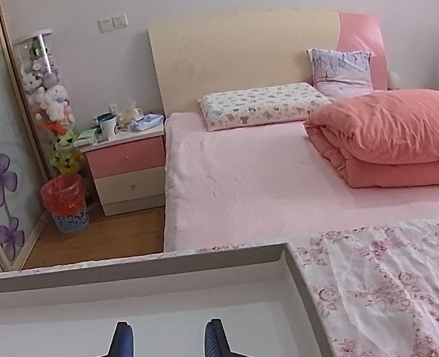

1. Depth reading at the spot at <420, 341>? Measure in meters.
0.18
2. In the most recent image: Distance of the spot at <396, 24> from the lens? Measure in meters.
2.02
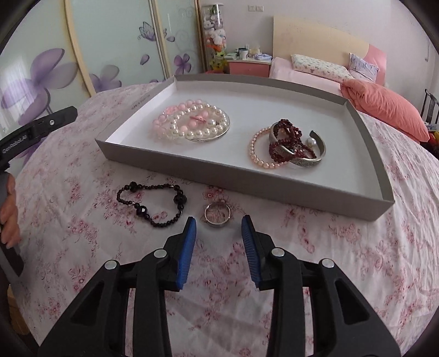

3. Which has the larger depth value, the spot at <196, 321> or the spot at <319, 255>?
spot at <319, 255>
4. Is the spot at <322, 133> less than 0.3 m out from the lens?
Yep.
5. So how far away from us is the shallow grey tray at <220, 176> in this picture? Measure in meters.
0.13
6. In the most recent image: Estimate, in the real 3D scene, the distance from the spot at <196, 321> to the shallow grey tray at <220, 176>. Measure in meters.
0.11
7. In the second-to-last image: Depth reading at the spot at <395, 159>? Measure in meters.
0.95
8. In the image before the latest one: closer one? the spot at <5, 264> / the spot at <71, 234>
spot at <5, 264>
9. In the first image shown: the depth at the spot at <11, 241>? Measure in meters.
1.52
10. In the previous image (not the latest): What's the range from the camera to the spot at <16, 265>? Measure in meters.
1.51
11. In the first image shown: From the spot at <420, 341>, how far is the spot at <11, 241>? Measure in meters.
1.82
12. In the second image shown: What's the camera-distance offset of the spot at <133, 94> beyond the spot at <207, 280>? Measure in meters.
0.23
